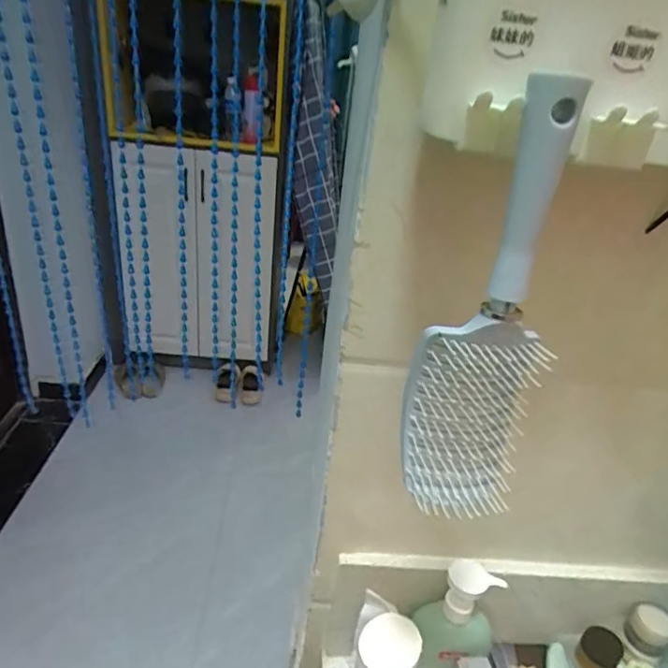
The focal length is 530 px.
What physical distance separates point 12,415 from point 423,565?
85.70 inches

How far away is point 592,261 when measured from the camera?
0.395 metres

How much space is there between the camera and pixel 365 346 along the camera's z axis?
16.64 inches

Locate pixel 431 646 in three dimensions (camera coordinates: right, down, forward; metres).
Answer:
(0.097, 0.309, 0.525)

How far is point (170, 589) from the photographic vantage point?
1.601 m

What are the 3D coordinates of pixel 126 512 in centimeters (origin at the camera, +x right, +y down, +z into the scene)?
(-72.4, 62.3, 185.1)

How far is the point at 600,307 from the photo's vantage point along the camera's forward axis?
16.30 inches

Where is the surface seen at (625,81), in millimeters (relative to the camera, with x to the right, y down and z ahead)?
(147, -127, 266)

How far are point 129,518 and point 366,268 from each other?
5.759 feet

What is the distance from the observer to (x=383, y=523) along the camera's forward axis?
0.543m

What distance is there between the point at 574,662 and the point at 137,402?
2224 millimetres

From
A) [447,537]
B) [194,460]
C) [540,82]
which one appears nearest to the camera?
[540,82]

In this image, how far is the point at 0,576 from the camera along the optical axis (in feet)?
5.120

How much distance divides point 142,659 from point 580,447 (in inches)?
54.14

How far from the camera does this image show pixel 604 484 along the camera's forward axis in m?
0.502

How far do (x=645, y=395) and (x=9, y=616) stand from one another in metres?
1.697

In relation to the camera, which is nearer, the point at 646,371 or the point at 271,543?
the point at 646,371

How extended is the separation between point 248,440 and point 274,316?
0.517 m

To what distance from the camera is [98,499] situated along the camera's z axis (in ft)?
6.151

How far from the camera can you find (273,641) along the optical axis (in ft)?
4.594

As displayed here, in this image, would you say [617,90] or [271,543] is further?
[271,543]

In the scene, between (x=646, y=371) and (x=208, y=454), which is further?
(x=208, y=454)

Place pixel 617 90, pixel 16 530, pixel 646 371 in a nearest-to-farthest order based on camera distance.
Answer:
1. pixel 617 90
2. pixel 646 371
3. pixel 16 530
